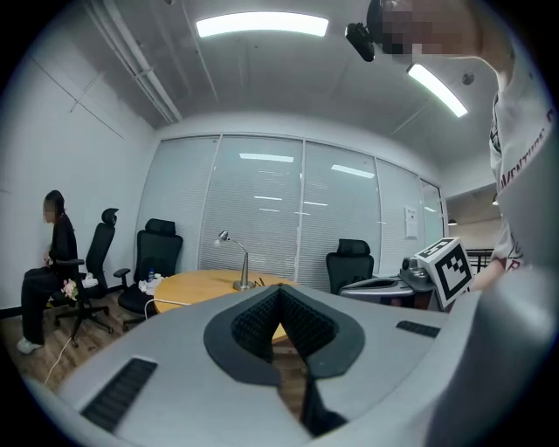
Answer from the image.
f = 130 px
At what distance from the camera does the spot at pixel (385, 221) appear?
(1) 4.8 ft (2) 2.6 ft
1

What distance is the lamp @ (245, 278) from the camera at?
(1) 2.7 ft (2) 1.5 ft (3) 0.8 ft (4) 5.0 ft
1

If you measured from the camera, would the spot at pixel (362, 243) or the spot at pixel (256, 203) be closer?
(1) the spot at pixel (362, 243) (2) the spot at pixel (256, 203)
1

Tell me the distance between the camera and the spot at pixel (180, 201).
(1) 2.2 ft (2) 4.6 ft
2

